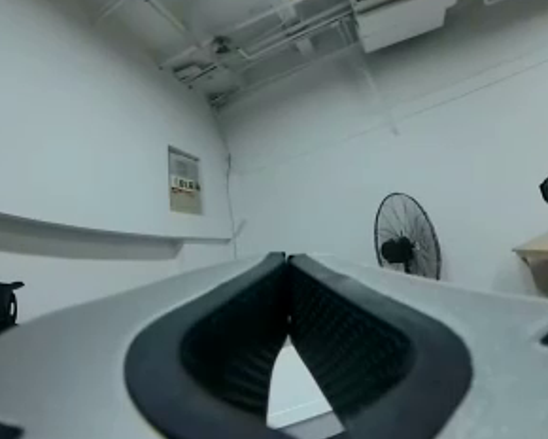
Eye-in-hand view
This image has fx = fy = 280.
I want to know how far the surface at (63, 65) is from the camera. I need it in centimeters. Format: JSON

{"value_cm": 135.9}

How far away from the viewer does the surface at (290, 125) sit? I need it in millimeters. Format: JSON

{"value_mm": 2846}

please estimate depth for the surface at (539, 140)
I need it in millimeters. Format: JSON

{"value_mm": 1979}

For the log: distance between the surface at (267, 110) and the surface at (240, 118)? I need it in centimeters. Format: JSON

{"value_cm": 32.8}

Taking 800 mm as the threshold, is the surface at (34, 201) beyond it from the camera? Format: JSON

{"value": true}

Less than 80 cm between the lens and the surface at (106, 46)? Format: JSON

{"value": false}

